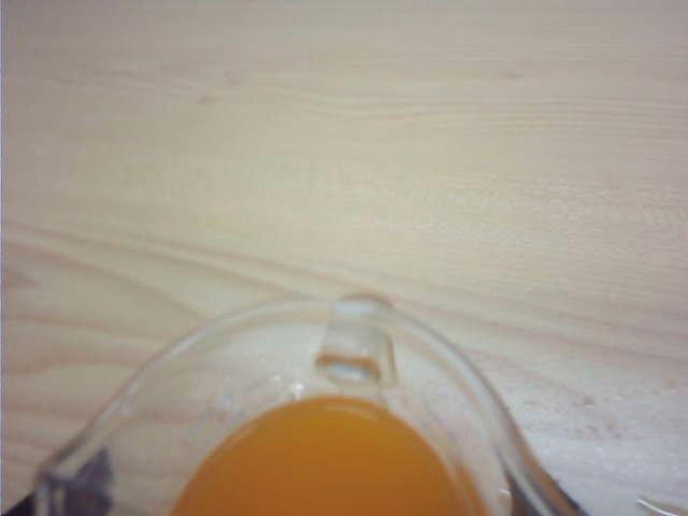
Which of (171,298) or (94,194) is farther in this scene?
(94,194)

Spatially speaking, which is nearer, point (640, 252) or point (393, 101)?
point (640, 252)

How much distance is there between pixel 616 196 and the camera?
0.19 meters

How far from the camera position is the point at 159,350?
0.16 meters

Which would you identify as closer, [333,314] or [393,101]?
[333,314]

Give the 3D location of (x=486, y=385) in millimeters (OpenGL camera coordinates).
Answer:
(38, -36, -138)

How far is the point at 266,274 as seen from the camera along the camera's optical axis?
17.8cm

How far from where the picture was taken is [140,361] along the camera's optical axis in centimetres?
15.7

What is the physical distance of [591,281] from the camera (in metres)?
0.16

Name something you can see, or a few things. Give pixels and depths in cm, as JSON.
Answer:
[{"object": "cup", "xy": [355, 324], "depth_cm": 15.9}]

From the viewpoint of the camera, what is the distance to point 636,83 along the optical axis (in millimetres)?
246

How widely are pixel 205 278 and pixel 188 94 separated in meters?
0.16

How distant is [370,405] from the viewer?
142 mm

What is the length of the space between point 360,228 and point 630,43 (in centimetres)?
20.9

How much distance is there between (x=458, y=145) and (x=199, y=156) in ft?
0.41

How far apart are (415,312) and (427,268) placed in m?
0.02

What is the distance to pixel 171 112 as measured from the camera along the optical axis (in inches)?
10.93

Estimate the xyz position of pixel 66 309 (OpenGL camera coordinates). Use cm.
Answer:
(-10.2, -1.9, -17.7)
